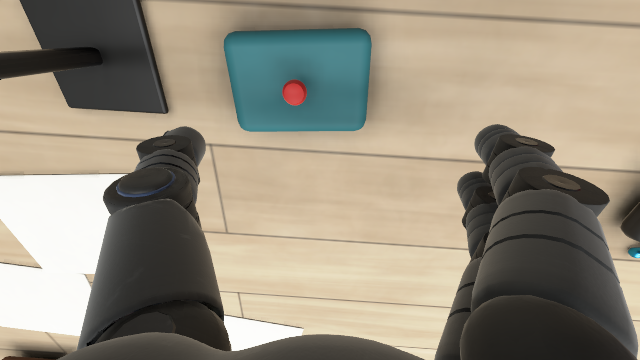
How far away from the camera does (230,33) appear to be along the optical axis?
8.36 inches

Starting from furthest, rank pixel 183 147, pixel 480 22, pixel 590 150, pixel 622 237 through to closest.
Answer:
pixel 622 237 > pixel 590 150 > pixel 480 22 > pixel 183 147

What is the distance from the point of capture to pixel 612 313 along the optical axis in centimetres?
4.3

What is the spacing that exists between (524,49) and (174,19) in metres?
0.328

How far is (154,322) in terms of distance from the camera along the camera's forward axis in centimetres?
4.9

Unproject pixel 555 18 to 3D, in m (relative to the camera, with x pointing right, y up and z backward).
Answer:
(0.207, 0.142, -0.219)

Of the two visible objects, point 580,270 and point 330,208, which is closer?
point 580,270

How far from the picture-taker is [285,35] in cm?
20.7

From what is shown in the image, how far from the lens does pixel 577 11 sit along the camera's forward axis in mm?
216

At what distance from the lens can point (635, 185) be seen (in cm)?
29.9

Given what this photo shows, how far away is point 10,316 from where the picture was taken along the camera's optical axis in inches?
19.91

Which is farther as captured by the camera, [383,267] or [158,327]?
[383,267]

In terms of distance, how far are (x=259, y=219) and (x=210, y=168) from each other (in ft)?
0.314

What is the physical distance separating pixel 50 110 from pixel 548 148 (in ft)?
1.462

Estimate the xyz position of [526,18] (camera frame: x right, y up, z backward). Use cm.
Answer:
(18.3, 14.3, -22.0)

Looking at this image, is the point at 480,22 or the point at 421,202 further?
the point at 421,202

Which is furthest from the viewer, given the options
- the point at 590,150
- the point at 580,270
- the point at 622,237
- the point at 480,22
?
the point at 622,237

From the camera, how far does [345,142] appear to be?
0.286 m

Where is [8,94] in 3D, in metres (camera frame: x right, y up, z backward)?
(-0.344, 0.094, -0.275)

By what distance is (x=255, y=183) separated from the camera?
320mm

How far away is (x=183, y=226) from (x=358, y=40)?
19.6cm

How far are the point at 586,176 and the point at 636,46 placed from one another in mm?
139

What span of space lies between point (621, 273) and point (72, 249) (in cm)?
84.5
